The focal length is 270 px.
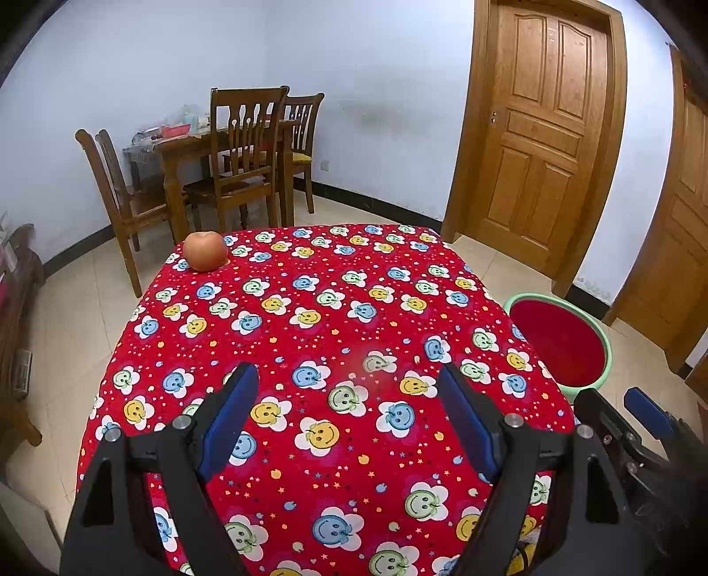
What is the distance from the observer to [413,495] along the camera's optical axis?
0.561 feet

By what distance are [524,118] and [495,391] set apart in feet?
5.999

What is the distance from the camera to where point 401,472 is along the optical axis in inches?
7.39

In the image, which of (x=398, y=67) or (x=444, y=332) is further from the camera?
(x=398, y=67)

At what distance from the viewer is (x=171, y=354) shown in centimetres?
26.2

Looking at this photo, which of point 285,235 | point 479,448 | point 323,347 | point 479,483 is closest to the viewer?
point 479,448

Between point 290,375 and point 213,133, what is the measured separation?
1.108 m

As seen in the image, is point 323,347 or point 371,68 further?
point 371,68

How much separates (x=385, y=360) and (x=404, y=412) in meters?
0.066

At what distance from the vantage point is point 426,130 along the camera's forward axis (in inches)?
58.95

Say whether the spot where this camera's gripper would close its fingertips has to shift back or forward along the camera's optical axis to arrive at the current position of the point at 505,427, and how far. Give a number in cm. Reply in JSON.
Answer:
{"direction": "back", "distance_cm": 6.3}

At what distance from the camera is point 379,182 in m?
1.929

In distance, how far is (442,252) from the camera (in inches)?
19.46

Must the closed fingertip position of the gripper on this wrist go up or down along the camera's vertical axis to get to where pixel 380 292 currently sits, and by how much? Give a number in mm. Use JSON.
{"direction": "up", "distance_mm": 36}

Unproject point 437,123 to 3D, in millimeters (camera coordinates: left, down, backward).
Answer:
(-550, -1076, -1427)

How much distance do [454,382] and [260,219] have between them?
2.015 meters

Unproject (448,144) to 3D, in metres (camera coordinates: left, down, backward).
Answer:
(-0.617, -0.942, -1.465)

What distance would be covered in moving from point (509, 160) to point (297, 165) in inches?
56.70

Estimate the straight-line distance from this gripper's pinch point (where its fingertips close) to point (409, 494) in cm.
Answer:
14.2

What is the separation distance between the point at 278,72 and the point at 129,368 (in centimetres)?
274.2

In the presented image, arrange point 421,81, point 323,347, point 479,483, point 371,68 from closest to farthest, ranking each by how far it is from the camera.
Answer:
point 479,483, point 323,347, point 421,81, point 371,68

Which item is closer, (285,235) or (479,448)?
(479,448)

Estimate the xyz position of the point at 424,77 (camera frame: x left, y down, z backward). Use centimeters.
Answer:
(-47.1, -137.7, -128.7)

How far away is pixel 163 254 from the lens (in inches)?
58.79

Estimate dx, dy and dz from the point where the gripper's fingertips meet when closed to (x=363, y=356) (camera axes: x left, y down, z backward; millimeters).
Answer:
(-13, 33, -157)

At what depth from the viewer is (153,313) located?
1.010 feet

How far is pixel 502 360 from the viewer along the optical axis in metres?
0.290
